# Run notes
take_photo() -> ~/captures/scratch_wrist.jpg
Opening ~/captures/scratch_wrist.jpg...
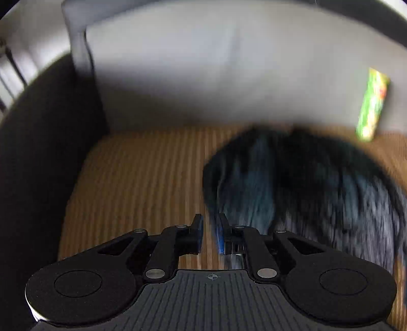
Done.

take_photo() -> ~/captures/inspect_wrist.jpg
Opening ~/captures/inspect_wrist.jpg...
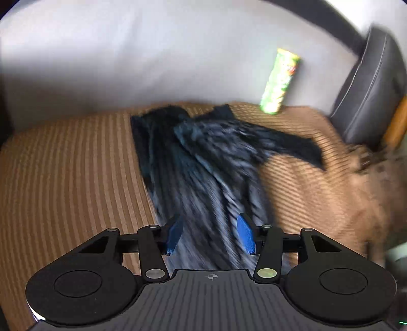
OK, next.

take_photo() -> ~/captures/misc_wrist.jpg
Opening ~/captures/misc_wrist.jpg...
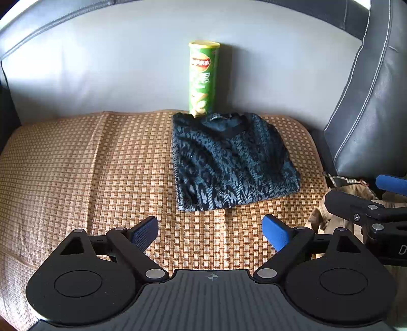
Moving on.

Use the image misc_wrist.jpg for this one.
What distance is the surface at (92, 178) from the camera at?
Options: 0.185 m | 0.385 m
0.385 m
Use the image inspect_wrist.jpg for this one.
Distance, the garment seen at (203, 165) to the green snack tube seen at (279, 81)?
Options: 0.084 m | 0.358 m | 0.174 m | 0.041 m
0.358 m
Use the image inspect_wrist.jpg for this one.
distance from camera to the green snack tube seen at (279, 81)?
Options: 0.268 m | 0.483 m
0.483 m
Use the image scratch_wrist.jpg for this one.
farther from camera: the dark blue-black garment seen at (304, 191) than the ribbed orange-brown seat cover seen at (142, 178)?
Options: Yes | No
No
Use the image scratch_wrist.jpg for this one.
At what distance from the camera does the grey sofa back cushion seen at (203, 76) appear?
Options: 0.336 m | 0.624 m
0.336 m
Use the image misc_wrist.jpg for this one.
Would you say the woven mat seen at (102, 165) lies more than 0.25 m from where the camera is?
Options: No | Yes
Yes
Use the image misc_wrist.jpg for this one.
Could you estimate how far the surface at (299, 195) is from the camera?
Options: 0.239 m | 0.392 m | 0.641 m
0.392 m
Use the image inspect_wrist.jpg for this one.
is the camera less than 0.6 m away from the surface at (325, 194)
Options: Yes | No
Yes
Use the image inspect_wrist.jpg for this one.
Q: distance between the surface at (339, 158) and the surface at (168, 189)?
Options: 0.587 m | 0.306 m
0.587 m
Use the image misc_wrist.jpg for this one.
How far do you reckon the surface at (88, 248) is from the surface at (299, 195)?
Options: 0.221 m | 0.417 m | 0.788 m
0.417 m
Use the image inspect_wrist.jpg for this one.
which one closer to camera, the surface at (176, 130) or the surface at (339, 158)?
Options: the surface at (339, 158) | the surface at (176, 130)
the surface at (176, 130)
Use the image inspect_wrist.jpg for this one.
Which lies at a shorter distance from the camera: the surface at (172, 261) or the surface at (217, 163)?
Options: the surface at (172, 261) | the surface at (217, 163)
the surface at (172, 261)
